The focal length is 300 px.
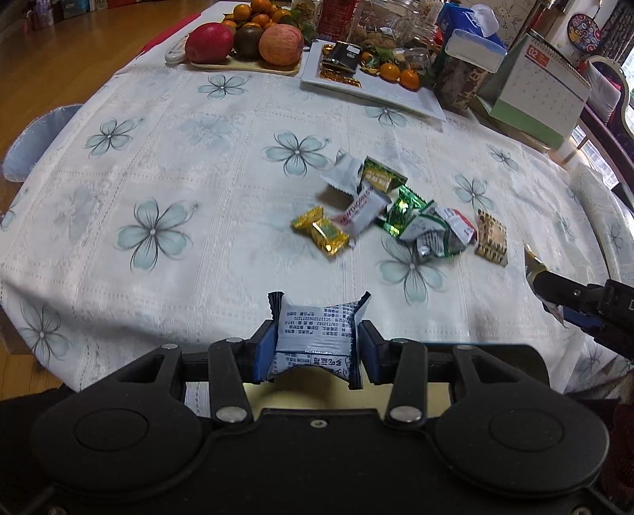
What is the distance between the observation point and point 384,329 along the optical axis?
250 mm

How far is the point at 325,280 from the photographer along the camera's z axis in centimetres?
26.1

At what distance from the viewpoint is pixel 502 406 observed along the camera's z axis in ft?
0.181

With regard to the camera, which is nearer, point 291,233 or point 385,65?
point 291,233

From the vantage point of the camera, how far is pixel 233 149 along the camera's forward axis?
31.4cm

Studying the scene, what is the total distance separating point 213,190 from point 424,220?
217 millimetres

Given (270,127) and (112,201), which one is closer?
(112,201)

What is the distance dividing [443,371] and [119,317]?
0.237 meters

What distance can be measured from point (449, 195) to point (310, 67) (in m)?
0.307

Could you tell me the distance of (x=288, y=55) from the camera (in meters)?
0.399

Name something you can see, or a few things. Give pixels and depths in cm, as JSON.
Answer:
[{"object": "white printed snack", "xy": [315, 337], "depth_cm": 14.8}]

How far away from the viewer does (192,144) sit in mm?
306

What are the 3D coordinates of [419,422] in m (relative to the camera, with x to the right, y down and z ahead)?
(0.022, 0.037, 0.057)

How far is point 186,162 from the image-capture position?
0.291 m

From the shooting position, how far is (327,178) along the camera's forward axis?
28.5cm

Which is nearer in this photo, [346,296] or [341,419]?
[341,419]

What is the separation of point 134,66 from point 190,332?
49.6 cm

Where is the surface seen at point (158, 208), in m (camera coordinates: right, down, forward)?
(-0.158, -0.049, 0.257)
